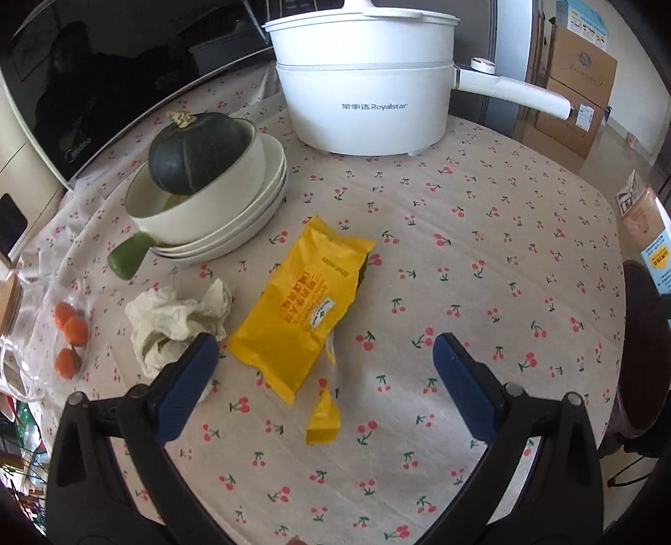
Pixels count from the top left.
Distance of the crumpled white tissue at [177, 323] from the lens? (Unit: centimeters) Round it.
roughly 15 cm
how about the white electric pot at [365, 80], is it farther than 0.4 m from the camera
no
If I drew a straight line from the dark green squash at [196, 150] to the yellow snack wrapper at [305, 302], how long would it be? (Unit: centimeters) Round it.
roughly 15 cm
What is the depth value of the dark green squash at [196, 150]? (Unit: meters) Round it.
roughly 0.18 m
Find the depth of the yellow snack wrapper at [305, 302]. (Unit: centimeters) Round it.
roughly 18 cm
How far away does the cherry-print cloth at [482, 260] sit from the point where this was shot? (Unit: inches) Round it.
roughly 7 in
